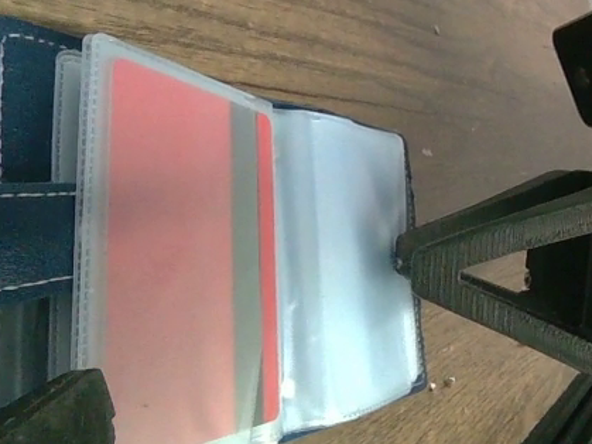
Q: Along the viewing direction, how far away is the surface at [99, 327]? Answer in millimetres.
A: 116 mm
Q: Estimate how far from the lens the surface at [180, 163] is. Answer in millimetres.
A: 136 mm
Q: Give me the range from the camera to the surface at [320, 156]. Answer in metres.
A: 0.176 m
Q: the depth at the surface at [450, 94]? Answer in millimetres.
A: 287 mm
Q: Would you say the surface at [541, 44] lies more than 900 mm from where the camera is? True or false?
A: false
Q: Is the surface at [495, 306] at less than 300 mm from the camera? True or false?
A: true
